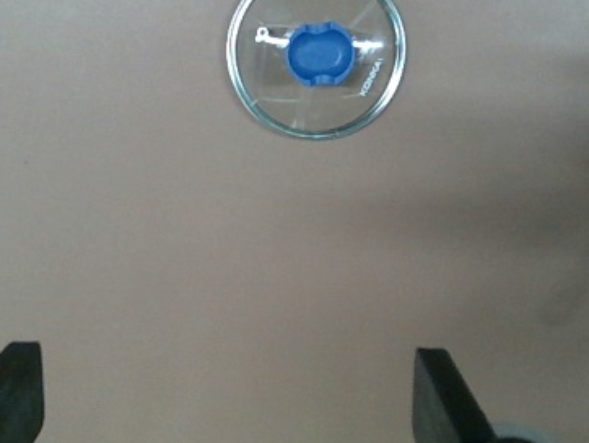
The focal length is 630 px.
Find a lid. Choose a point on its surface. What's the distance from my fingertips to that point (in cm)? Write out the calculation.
Where the fingertips would meet: at (229, 384), depth ≈ 16.4 cm
Lid: at (316, 36), depth ≈ 56.0 cm
Ahead = object depth - fingertip depth = 56.0 - 16.4 = 39.6 cm
Right of the fingertips ≈ 5.3 cm
Down from the fingertips ≈ -15.9 cm
Distance = √(ahead² + right² + down²) = √(39.6² + 5.3² + (-15.9)²) = 43.0 cm
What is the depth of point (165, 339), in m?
0.676
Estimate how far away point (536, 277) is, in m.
0.661
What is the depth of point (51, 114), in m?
0.631
